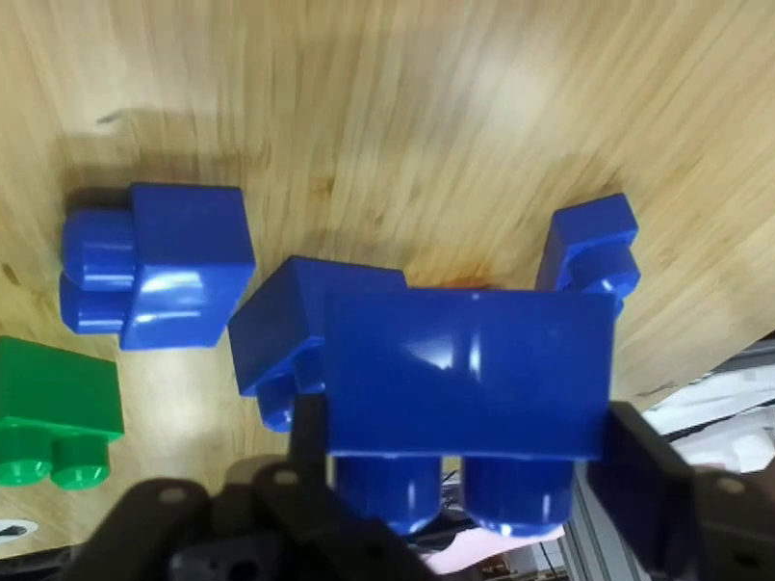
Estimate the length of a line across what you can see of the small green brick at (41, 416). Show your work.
Real span: about 5.8 cm
Opposite edges: (38, 481), (46, 346)
Span in pixels = sqrt((46 - 38)^2 + (481 - 346)^2) = 135 px
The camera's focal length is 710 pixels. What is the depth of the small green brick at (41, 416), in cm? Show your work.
Depth = focal length * real span / span in pixels = 710 * 5.8 / 135 = 30.5 cm
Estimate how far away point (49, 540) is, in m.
0.68
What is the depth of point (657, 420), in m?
1.12
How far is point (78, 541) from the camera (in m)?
0.72
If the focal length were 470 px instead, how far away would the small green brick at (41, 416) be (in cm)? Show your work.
Depth = focal length * real span / span in pixels = 470 * 5.8 / 135 = 20.2 cm
